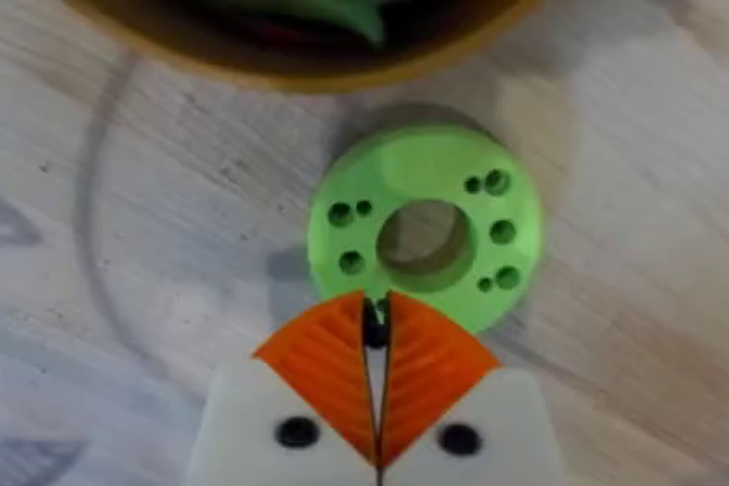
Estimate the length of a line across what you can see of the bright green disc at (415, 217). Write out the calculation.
Actual size: about 8.5 cm
Endpoints: (317, 194), (539, 246)
Apparent size = sqrt((539 - 317)^2 + (246 - 194)^2) = 228 px
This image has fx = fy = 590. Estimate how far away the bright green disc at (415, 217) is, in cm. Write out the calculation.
Distance = focal length * actual size / apparent size = 590 * 8.5 / 228 = 22.0 cm
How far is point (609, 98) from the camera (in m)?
0.222
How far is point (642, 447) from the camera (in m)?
0.293
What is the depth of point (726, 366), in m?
0.276
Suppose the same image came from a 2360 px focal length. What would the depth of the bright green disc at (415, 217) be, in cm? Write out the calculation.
Distance = focal length * actual size / apparent size = 2360 * 8.5 / 228 = 88.0 cm
